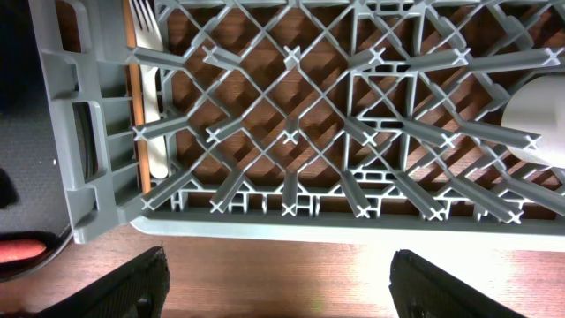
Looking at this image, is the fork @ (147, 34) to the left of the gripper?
Yes.

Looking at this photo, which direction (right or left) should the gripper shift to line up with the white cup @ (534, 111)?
Right.

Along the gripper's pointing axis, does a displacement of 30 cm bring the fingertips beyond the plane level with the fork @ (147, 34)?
Yes.

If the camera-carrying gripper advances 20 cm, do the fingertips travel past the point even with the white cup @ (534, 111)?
Yes.

